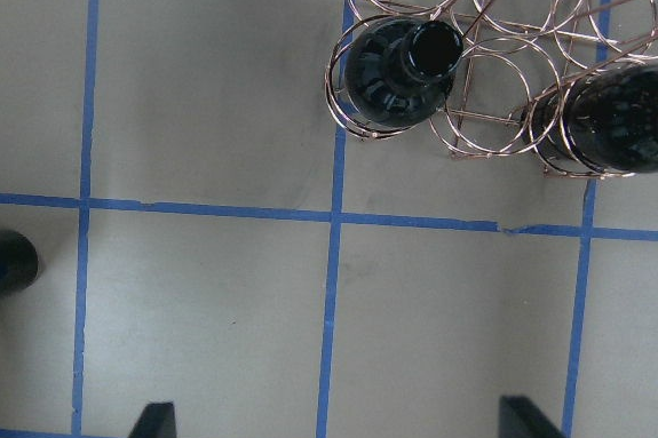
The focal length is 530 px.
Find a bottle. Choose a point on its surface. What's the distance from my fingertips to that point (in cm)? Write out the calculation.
Where the fingertips would meet: pixel (333, 406), depth ≈ 16.0 cm
Bottle: pixel (402, 61), depth ≈ 26.3 cm
Forward = object depth - fingertip depth = 26.3 - 16.0 = 10.3 cm
Right of the fingertips ≈ 4.2 cm
Down from the fingertips ≈ -13.4 cm
Straight-line distance = √(forward² + right² + down²) = √(10.3² + 4.2² + (-13.4)²) = 17.4 cm
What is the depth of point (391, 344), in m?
0.52
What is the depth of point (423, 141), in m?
0.51
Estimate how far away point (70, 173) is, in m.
0.52
